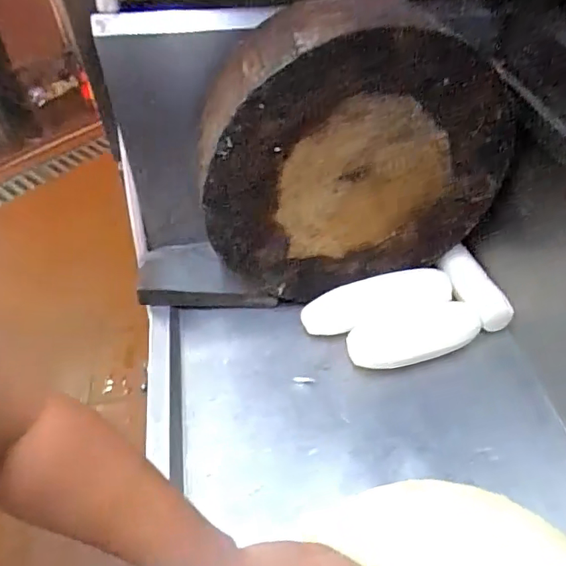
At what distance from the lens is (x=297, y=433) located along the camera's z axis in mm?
652

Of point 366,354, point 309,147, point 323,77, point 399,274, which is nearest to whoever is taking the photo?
point 323,77

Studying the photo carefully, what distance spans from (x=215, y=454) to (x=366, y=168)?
1.380ft

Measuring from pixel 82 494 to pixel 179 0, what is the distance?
556mm

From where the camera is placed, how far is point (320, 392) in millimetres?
694

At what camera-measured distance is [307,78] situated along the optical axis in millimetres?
525

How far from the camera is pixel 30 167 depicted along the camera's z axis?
90.88 inches

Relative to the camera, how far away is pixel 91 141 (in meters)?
2.234

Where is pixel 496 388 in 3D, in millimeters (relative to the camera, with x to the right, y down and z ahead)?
(298, 147, 678)

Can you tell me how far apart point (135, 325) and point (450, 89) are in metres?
1.460

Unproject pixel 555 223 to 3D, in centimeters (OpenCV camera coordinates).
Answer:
(39.2, -8.6, 69.4)

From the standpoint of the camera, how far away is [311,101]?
54.7 centimetres

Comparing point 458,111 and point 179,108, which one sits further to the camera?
point 179,108

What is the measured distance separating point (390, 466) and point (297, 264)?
0.997 feet

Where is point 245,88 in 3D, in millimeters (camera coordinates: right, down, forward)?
(-41, -216, 542)

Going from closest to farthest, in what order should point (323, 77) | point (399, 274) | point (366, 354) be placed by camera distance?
point (323, 77)
point (366, 354)
point (399, 274)

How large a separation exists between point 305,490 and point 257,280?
296 millimetres

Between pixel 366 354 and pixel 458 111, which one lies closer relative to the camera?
pixel 458 111

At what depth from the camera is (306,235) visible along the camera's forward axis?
697mm

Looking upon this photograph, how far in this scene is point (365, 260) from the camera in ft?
2.452

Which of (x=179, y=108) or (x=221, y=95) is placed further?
(x=179, y=108)

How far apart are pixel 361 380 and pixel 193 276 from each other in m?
0.307

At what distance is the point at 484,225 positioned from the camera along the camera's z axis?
2.388 ft
